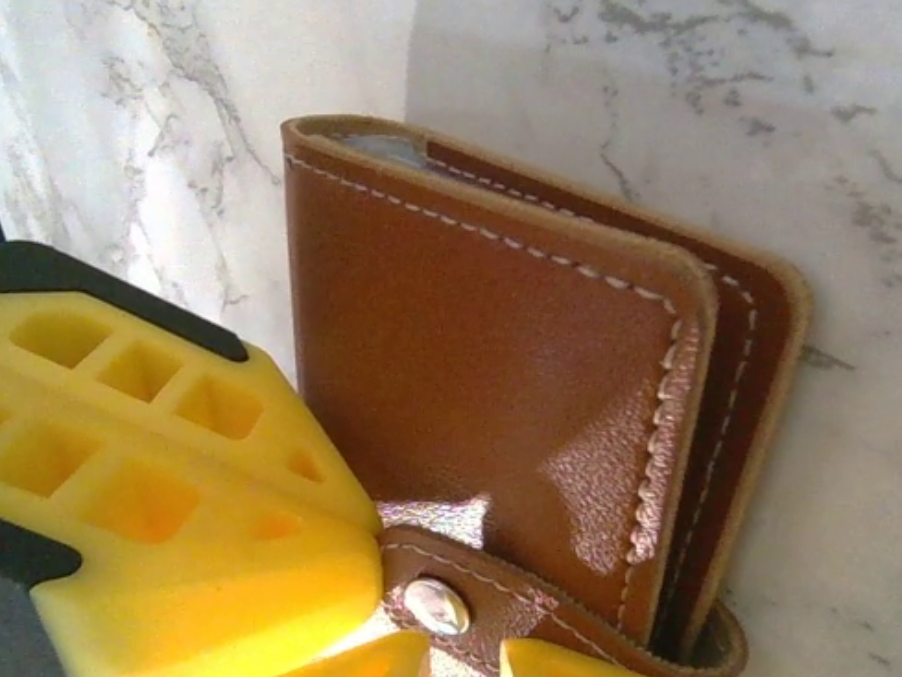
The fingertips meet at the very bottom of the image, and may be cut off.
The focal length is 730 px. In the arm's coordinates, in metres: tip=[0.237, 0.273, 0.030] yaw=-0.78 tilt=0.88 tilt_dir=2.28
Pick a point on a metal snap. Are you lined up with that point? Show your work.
Metal snap: at (438, 607)
Going straight down, the gripper lands at: (477, 665)
Gap right in the image: about -0.005 m
Gap up in the image: about 0.006 m
Image right, in the arm's axes = (cos(yaw), sin(yaw)) = (cos(-0.78), sin(-0.78)) = (0.711, -0.703)
Image up, in the arm's axes = (-sin(yaw), cos(yaw)) = (0.703, 0.711)
Move = gap right * image right + gap up * image up = -0.005 * (0.711, -0.703) + 0.006 * (0.703, 0.711) = (0.001, 0.008) m
Goal = tip + move = (0.237, 0.273) + (0.001, 0.008) = (0.238, 0.281) m
Distance to move = sqrt(0.001^2 + 0.008^2) = 0.008 m
Lined up (within 0.02 m)? 0.008 < 0.02, so yes
